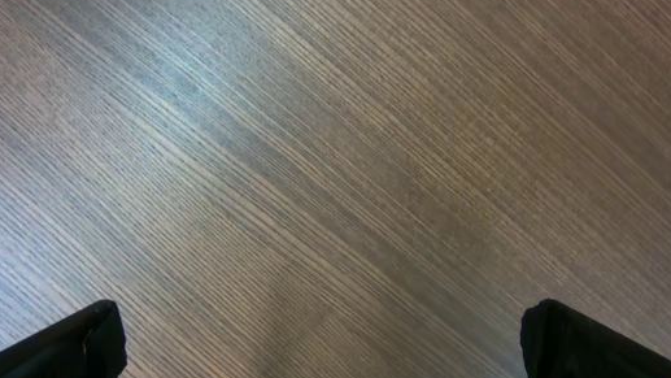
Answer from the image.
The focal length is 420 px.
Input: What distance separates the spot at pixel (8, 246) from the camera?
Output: 21.2 centimetres.
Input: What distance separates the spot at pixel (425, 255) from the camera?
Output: 23.0 centimetres.
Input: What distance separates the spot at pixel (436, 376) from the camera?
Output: 23.4 centimetres.
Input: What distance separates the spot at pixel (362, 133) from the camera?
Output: 22.4 centimetres.
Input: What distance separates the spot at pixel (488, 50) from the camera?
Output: 22.7 centimetres.
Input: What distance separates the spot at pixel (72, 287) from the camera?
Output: 21.6 centimetres.
